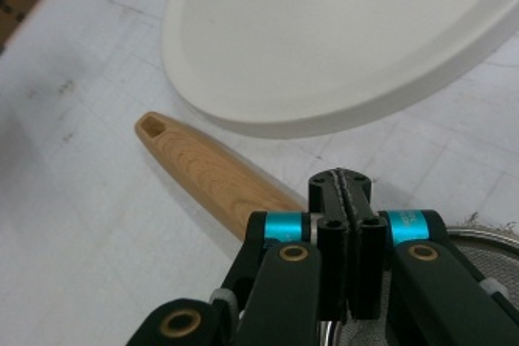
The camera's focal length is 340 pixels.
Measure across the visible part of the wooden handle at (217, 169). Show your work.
True span ≈ 2.4 cm
Endpoints: (196, 198), (230, 153)
Span in pixels = √((230 − 196)² + (198 − 153)²) = 56 px
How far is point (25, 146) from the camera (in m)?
0.251
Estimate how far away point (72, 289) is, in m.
0.168
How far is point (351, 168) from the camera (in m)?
0.123
